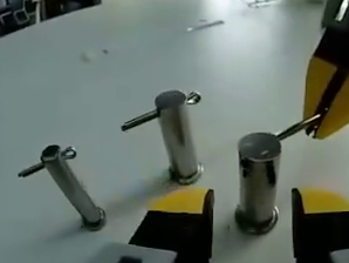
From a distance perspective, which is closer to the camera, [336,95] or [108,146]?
[336,95]

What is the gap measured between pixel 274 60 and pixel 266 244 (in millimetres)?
264

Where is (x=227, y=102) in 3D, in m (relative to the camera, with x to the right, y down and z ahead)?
(0.055, -0.030, 0.252)

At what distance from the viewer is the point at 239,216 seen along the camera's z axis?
0.483ft

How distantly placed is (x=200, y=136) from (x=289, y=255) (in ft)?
0.41

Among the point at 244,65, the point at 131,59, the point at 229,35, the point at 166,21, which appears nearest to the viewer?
the point at 244,65

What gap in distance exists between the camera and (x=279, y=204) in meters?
0.15

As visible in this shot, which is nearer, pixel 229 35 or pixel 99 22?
pixel 229 35

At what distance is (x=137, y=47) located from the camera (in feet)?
1.36

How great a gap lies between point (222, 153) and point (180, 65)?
0.589 ft

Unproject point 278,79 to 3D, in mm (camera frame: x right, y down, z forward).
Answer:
(123, -61, 274)

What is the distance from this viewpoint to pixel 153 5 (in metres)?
0.72

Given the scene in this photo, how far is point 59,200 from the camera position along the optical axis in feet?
0.60

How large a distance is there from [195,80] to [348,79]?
20.1cm

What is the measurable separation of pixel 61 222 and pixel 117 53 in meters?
0.31

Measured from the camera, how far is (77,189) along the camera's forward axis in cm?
13.9

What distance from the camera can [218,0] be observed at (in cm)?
68.6

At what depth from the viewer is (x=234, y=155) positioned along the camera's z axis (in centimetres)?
19.4

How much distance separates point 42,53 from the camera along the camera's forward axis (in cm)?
47.8

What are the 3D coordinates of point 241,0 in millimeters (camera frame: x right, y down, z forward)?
(194, -400, 668)

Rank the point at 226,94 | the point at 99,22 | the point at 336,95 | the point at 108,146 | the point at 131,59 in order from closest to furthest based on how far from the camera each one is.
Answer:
the point at 336,95
the point at 108,146
the point at 226,94
the point at 131,59
the point at 99,22

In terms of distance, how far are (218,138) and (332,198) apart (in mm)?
132
